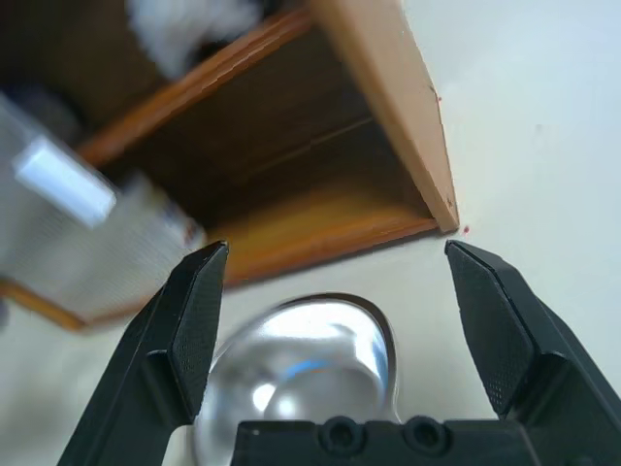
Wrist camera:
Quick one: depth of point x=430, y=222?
27.0 cm
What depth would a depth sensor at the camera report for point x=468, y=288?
9.9 cm
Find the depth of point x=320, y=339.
25.1 cm
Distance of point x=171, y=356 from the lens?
6.9 cm
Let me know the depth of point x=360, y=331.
23.5 cm
